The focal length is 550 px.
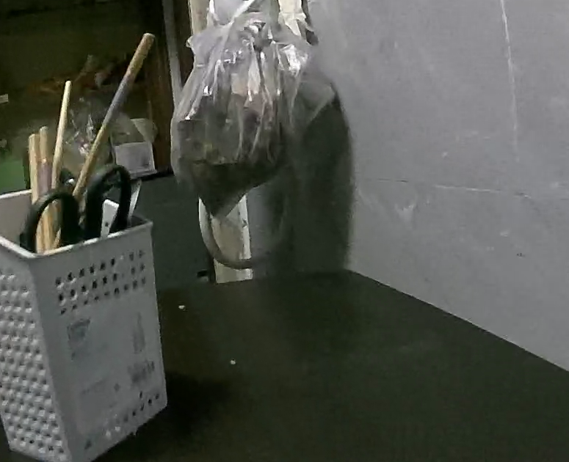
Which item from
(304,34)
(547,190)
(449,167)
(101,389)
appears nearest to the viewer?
(101,389)

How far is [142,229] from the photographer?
0.364m

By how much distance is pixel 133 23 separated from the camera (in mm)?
2114

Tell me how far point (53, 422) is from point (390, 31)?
58.2 centimetres

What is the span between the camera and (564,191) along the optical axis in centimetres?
42.4

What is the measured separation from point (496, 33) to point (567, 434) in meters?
0.360

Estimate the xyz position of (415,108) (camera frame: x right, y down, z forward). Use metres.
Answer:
(0.156, -0.150, 0.631)

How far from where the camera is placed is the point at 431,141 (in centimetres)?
60.7

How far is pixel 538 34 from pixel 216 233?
2.475 ft

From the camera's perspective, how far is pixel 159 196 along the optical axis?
4.416ft

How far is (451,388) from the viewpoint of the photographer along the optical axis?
1.312ft

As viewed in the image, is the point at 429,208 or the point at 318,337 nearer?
the point at 318,337

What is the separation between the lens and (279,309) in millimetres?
642

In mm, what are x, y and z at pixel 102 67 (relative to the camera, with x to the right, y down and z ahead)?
(-705, -691, 2065)

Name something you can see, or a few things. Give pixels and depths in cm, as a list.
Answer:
- holder (67,333): 29.7 cm

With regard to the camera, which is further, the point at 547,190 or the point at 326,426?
the point at 547,190

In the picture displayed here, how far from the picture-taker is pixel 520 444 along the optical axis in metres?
0.309

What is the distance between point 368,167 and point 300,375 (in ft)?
1.279
